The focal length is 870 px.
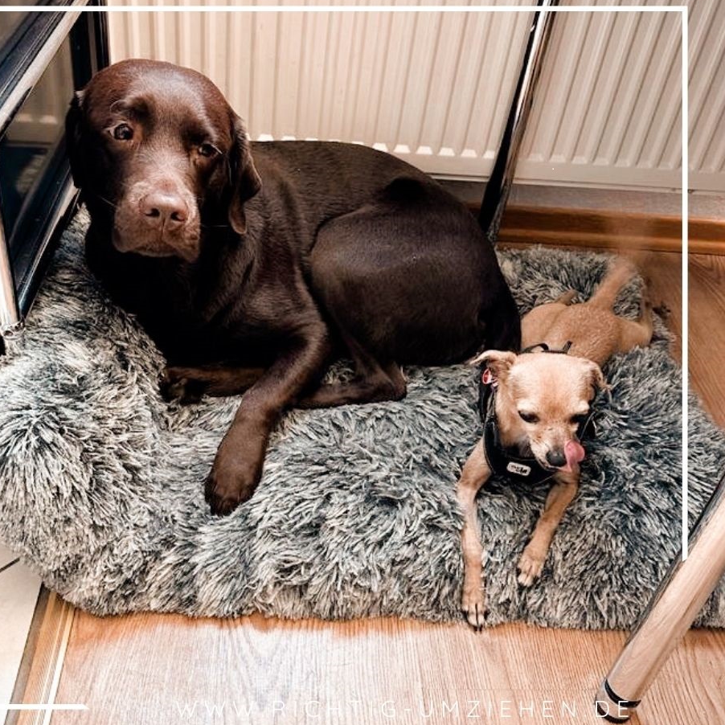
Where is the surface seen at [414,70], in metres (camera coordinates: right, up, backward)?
(0.10, 0.59, -1.75)

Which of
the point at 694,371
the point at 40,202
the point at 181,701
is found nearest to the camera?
the point at 181,701

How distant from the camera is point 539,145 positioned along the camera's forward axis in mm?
1871

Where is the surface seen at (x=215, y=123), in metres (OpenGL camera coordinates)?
(-0.21, 0.34, -1.22)

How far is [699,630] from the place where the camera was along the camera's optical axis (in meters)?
1.33

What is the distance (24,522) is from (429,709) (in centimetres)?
60

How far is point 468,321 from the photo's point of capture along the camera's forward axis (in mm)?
1518

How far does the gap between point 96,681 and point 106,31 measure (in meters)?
1.12

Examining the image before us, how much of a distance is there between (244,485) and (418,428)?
0.31 metres

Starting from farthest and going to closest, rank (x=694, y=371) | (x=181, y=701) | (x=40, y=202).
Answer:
(x=694, y=371), (x=40, y=202), (x=181, y=701)

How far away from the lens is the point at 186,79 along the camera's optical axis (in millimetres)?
1214

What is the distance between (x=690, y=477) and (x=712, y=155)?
2.79 feet

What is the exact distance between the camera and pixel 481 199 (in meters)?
2.01

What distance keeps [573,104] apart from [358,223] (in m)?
0.62

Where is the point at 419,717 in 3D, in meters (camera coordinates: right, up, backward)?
(0.07, -0.47, -1.16)

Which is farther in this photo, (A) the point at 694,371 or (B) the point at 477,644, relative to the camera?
(A) the point at 694,371

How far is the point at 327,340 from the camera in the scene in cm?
146

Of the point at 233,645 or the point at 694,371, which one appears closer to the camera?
the point at 233,645

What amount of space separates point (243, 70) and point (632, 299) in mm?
914

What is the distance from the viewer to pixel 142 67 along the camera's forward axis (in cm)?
120

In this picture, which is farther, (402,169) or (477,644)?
(402,169)

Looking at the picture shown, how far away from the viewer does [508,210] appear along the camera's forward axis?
2.03 m

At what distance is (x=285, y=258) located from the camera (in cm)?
148
